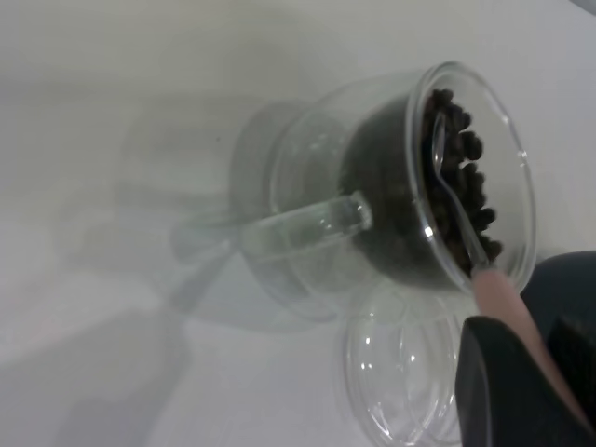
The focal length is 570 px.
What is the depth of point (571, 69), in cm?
52.3
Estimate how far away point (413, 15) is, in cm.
35.0
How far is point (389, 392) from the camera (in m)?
0.278
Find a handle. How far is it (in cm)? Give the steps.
Pixel: (311, 227)
Endpoints: (300, 209), (311, 248)
Span in pixels = sqrt((311 - 300)^2 + (248 - 209)^2) = 41 px
Real span ≈ 1.3 cm
Depth = focal length * real span / span in pixels = 570 * 1.3 / 41 = 18.1 cm
